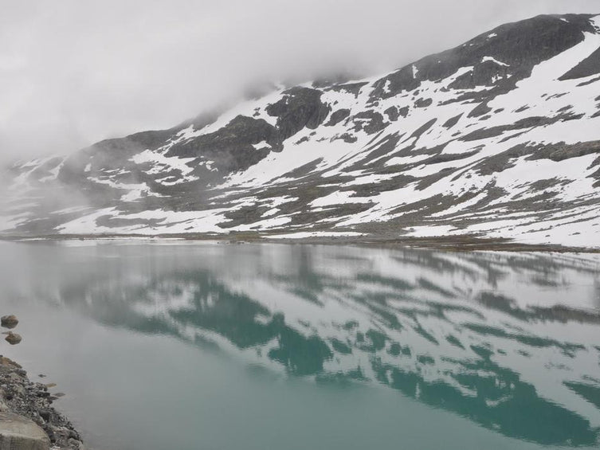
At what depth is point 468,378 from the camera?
2027 centimetres

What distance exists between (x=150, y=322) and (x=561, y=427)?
1042 inches

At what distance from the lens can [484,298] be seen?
36391 millimetres

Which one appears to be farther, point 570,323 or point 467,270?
point 467,270

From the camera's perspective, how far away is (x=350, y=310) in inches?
1356

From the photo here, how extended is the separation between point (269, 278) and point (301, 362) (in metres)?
27.9

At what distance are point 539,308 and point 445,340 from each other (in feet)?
36.2

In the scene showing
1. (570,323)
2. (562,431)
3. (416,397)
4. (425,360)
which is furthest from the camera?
(570,323)

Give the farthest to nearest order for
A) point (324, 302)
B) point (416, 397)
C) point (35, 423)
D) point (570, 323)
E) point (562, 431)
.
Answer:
point (324, 302)
point (570, 323)
point (416, 397)
point (562, 431)
point (35, 423)

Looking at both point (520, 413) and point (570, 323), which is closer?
point (520, 413)

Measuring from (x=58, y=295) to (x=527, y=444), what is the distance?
42.1 metres

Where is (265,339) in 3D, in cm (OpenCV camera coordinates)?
(-216, 723, 2771)

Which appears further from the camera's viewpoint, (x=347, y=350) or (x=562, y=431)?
(x=347, y=350)

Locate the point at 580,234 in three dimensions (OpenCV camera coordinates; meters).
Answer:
(42.38, 1.47, 66.61)

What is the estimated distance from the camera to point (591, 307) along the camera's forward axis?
3134 centimetres

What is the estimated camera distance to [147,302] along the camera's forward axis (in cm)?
3951

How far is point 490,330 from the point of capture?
27.8 metres

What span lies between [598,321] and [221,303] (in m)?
28.2

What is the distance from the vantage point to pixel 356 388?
19673 millimetres

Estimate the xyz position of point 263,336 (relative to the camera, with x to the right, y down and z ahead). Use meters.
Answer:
(-2.37, 7.20, 28.37)

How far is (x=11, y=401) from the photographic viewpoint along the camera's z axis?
1528cm

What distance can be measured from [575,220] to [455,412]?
69.3 m

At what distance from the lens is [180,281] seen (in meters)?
50.4
